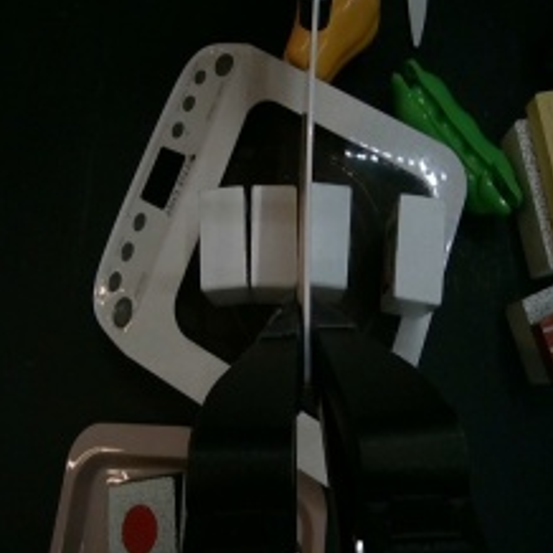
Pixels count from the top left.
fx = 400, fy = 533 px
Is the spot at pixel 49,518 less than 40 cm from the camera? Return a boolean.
true

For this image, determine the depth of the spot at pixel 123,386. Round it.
about 25 cm

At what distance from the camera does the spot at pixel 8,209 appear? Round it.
about 27 cm

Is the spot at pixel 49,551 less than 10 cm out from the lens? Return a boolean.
false

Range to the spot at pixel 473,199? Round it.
about 23 cm

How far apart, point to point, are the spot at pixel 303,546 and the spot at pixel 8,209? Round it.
about 25 cm

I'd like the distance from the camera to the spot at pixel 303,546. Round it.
about 22 cm

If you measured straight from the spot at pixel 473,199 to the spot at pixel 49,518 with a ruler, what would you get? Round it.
about 29 cm

